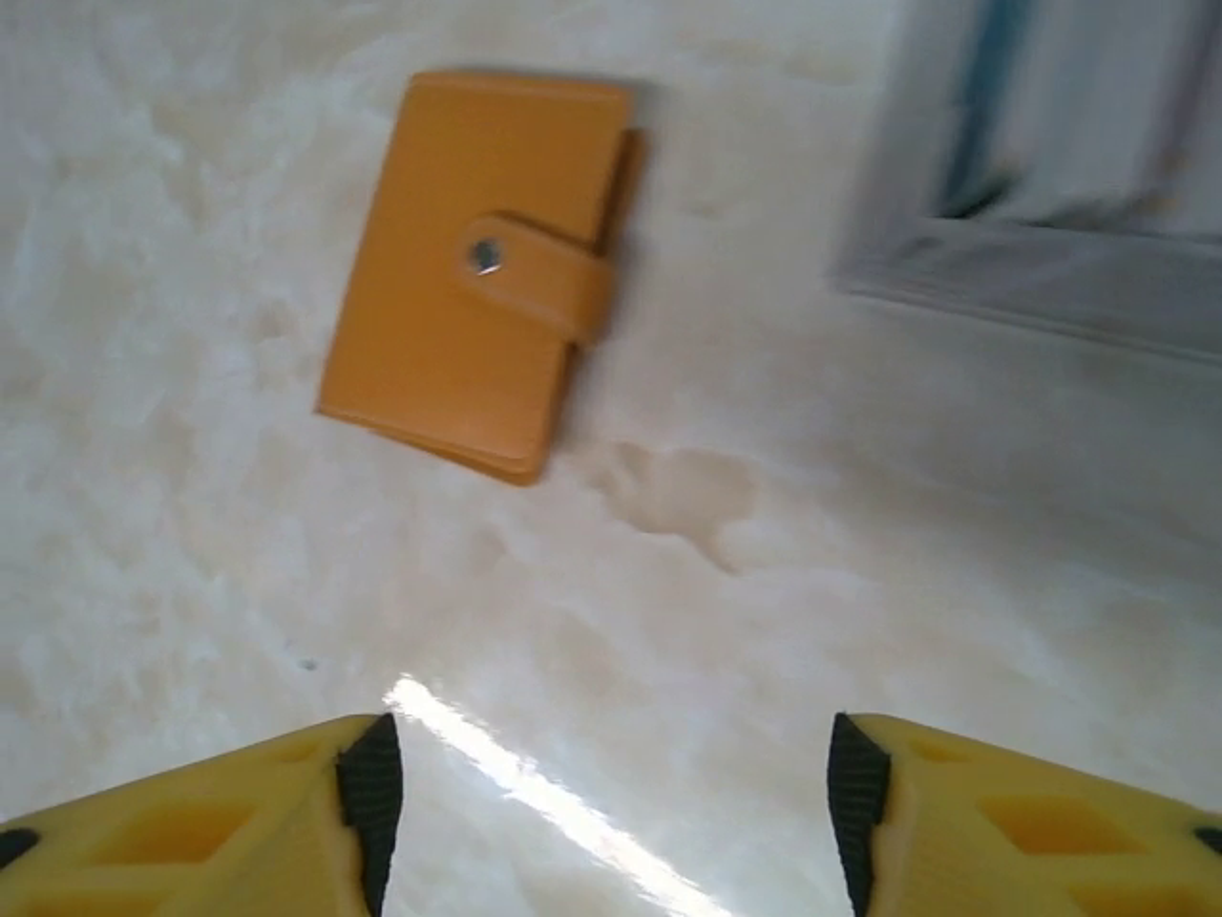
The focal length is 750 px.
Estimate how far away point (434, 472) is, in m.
0.22
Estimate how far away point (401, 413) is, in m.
0.21
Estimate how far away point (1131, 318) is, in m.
0.17
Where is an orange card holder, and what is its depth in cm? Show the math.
Pixel: (482, 281)
Opposite edges: (433, 451), (542, 79)
Size in the image = √((542 − 433)² + (451 − 79)²) = 388 px
Physical size ≈ 10.5 cm
Distance from the camera = focal length × physical size ÷ size in the image = 750 × 10.5 ÷ 388 = 20.3 cm
